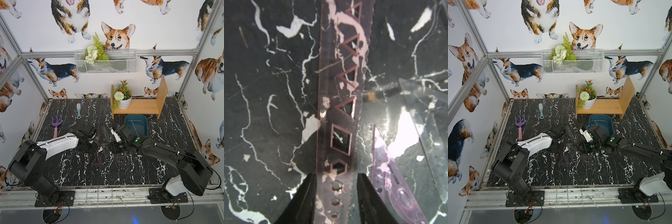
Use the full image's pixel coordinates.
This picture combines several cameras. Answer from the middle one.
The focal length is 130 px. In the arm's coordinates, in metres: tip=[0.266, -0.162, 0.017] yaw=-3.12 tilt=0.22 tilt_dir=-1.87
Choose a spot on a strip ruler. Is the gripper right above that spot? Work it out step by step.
Strip ruler: pixel (325, 77)
Going straight down, the gripper lands at: (337, 171)
Gap right in the image ≈ -0.007 m
Gap up in the image ≈ 0.071 m
Image right, in the arm's axes = (cos(yaw), sin(yaw)) = (cos(-3.12), sin(-3.12)) = (-1.000, -0.022)
Image up, in the arm's axes = (-sin(yaw), cos(yaw)) = (0.022, -1.000)
Move = gap right × image right + gap up × image up = -0.007 × (-1.000, -0.022) + 0.071 × (0.022, -1.000) = (0.009, -0.071) m
Target = tip + move = (0.266, -0.162) + (0.009, -0.071) = (0.275, -0.233) m
Distance to move = √(0.009² + (-0.071)²) = 0.072 m
Lined up (within 0.02 m)? 0.072 ≥ 0.02, so no
